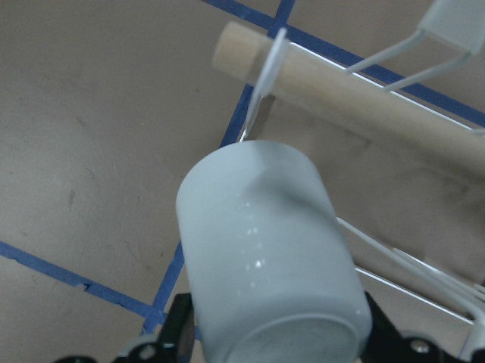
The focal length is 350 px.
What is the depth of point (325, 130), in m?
0.27
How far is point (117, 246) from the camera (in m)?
0.27
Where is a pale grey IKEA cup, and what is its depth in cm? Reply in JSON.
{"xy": [278, 296], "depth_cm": 11.2}
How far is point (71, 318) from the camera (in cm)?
27.2
